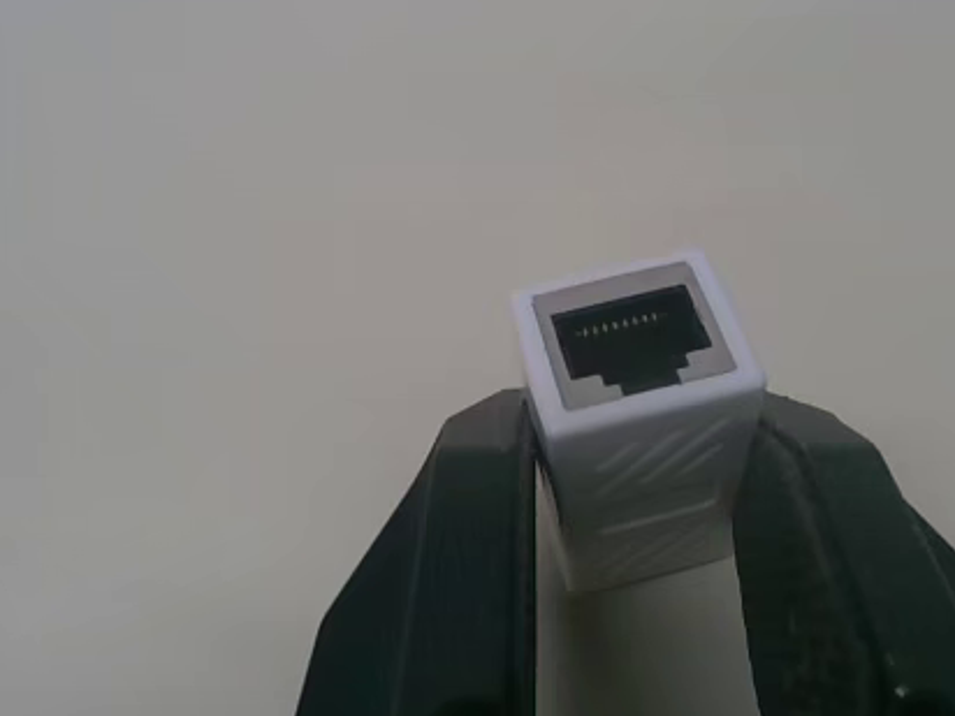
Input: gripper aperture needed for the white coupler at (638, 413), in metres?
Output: Around 0.021 metres, I'd say.
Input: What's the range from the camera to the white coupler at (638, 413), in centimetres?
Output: Close to 8.4 centimetres.
